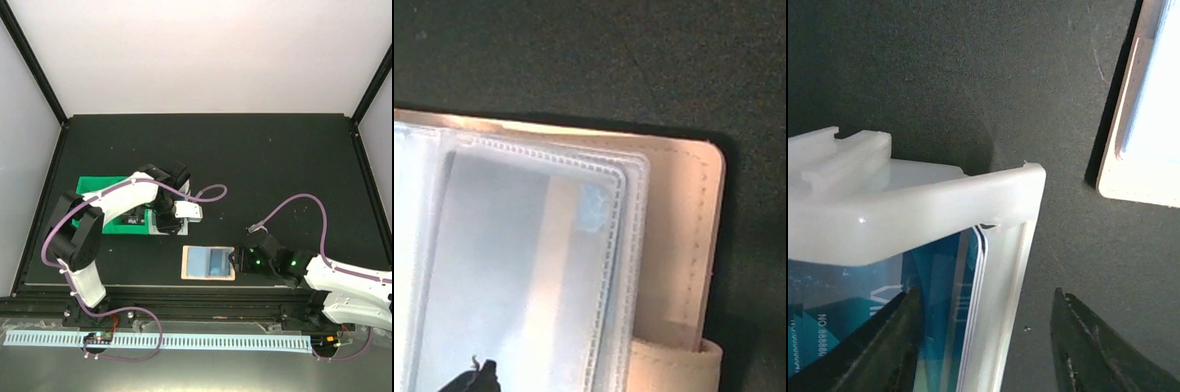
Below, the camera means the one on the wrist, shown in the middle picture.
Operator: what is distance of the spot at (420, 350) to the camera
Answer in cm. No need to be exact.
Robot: About 16 cm
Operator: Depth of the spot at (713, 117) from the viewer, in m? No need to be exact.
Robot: About 0.12 m
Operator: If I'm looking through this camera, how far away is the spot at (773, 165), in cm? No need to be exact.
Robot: About 12 cm
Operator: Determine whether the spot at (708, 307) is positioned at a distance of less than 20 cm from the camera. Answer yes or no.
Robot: Yes
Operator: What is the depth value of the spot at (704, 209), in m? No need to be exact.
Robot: About 0.12 m
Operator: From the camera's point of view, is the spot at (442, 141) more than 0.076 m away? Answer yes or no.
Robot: Yes
